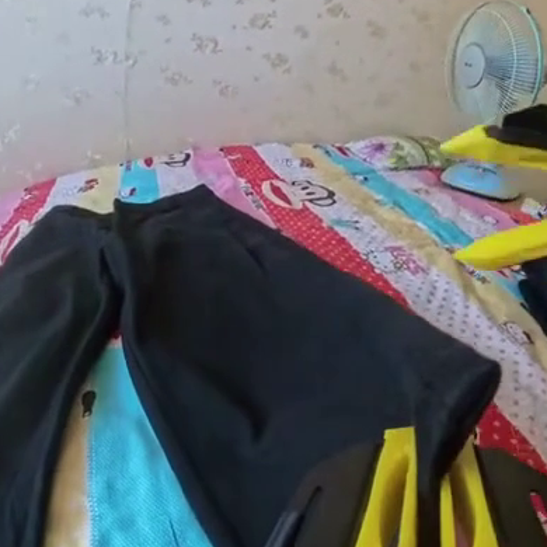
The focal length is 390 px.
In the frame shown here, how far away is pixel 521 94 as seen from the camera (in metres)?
1.002

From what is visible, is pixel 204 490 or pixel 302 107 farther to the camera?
pixel 302 107

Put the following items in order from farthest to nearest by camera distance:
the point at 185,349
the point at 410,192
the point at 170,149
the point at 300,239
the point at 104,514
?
the point at 170,149 → the point at 410,192 → the point at 300,239 → the point at 185,349 → the point at 104,514

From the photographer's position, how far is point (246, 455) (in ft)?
0.989

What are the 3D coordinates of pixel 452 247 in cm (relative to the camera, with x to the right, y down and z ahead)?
(32.5, -6.4, 71.8)

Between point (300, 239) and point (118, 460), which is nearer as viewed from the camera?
point (118, 460)

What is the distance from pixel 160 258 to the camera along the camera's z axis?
0.587 meters

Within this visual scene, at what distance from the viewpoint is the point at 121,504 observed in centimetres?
28.1

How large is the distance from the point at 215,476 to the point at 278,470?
0.166 feet

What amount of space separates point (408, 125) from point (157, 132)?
0.840 metres

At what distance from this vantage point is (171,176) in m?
1.096

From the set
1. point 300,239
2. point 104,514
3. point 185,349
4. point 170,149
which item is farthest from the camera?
point 170,149

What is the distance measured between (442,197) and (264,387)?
83.2 cm

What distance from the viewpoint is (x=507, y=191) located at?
1070 millimetres

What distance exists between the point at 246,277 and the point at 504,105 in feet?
3.238

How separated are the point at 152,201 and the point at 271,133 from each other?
1.864 feet

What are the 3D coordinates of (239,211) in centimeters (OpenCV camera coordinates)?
(-6.8, -12.0, 80.7)

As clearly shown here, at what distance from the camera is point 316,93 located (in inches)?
52.34

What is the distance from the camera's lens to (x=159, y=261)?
579 mm

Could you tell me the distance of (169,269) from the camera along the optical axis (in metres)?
0.561

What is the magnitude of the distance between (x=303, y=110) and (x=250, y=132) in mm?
182

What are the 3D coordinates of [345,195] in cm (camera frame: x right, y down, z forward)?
(15.7, -18.5, 95.7)

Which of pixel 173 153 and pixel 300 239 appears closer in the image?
pixel 300 239
